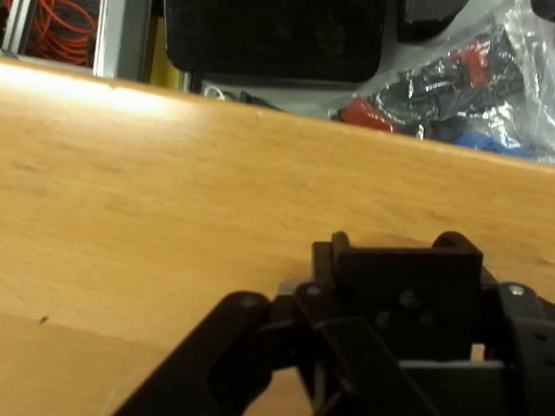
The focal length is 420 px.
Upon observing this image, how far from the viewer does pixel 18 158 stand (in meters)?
0.20

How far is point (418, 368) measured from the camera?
93mm

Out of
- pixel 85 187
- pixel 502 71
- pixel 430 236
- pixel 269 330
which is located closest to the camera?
pixel 269 330

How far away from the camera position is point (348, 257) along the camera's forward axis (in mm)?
128

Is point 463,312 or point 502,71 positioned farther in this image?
point 502,71

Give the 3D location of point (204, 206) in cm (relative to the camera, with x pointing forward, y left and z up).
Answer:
(19.1, 3.2, 0.1)

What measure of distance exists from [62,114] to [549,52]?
0.938 feet

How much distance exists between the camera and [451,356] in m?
0.13

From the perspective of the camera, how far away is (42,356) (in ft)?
0.70

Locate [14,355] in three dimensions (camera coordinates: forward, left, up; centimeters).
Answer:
(21.5, 12.6, -7.1)

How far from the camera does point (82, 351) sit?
210 mm

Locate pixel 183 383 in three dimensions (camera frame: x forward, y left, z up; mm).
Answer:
(89, 19, -36)

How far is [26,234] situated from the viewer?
0.674 ft

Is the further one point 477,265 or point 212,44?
point 212,44

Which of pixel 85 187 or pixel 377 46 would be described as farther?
pixel 377 46

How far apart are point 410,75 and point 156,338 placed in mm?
226

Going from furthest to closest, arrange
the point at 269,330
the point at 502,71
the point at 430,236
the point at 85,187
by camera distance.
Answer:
the point at 502,71, the point at 85,187, the point at 430,236, the point at 269,330

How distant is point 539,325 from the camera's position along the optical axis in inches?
3.80

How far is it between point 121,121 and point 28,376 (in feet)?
0.43

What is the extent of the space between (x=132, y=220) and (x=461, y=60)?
0.763 feet

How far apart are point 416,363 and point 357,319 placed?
0.054 feet

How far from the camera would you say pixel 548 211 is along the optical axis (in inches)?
6.67

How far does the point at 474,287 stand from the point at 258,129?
0.349ft
